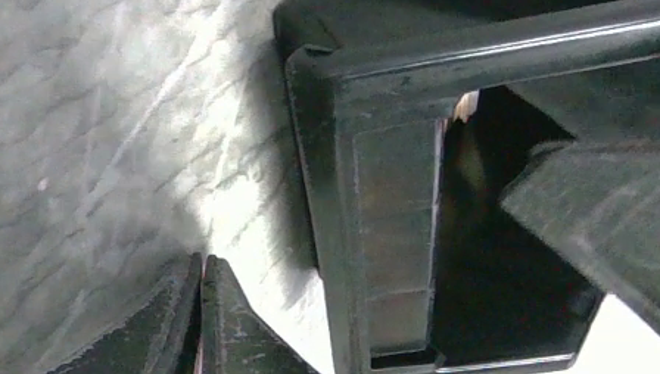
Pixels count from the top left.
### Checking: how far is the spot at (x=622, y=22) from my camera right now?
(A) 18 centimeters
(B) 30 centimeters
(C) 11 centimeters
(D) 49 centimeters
(C)

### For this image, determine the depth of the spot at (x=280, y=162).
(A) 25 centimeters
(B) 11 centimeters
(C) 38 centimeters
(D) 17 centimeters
(D)

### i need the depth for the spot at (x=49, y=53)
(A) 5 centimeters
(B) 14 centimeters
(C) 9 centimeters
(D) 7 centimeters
(C)

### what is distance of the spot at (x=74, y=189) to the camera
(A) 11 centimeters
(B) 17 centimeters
(A)

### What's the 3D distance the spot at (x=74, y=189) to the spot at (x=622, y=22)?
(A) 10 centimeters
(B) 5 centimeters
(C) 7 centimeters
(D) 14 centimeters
(A)

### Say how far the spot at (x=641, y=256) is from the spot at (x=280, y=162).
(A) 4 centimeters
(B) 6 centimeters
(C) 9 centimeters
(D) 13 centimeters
(C)

